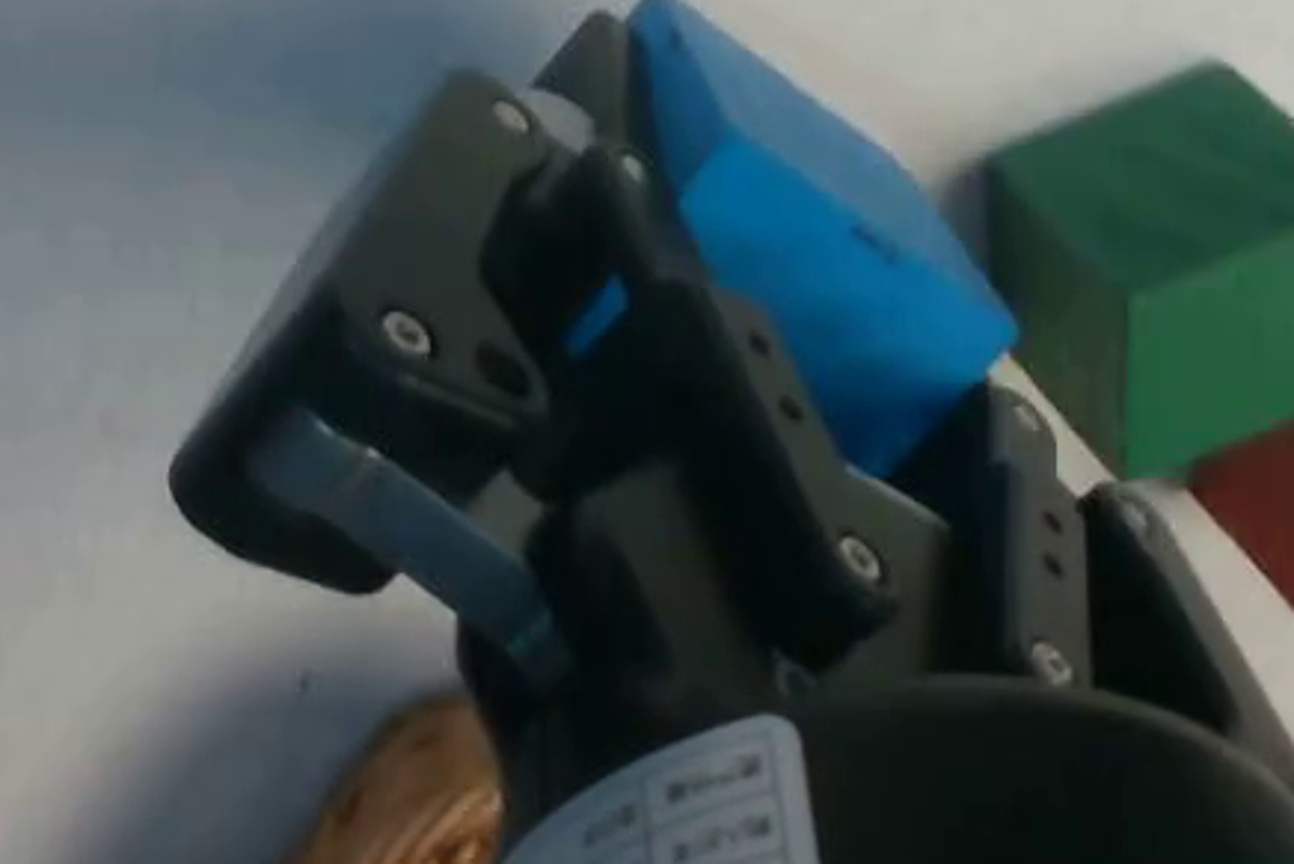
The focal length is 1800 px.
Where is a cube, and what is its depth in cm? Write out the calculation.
Pixel: (1179, 239)
Edge pixels: (1124, 101), (1263, 432)
Span in the image = √((1263 − 1124)² + (432 − 101)²) = 359 px
True span ≈ 6.7 cm
Distance from the camera = focal length × true span / span in the image = 1800 × 6.7 / 359 = 33.6 cm
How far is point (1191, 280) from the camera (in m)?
0.309
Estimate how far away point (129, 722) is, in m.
0.370
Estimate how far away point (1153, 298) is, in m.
0.309
